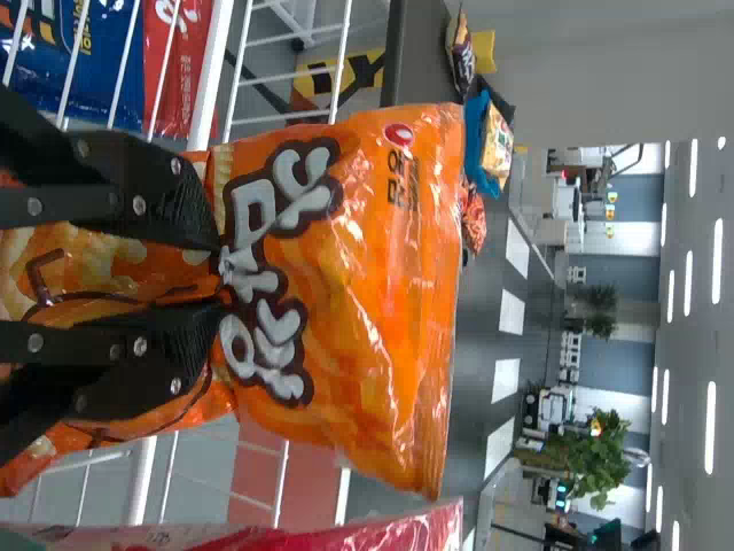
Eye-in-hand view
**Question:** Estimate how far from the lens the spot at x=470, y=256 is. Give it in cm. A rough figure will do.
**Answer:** 143 centimeters

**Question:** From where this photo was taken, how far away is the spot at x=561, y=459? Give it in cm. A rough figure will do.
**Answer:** 681 centimeters

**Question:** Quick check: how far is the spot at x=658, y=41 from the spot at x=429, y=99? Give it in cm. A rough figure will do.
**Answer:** 77 centimeters

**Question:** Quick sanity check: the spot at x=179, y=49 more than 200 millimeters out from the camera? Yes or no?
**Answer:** Yes

